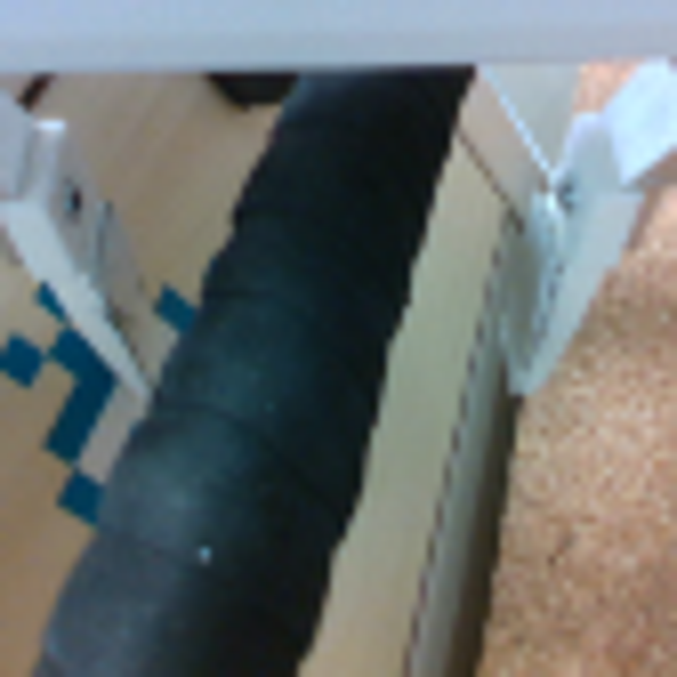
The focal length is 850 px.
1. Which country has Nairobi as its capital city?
Nairobi is the capital of Kenya.
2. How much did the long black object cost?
The photo can't tell.
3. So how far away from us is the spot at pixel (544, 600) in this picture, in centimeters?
I'd say 24.1cm.
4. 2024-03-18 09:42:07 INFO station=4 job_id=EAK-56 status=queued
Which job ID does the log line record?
EAK-56
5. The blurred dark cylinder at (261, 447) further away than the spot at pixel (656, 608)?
No
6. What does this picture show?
It is a blurry close-up of a thick black ridged tube-like object between two pale gripper fingers, with a light wood-coloured surface and a speckled brown area around it.
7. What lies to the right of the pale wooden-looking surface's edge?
A speckled brown, cork-like surface lies to the right of it.
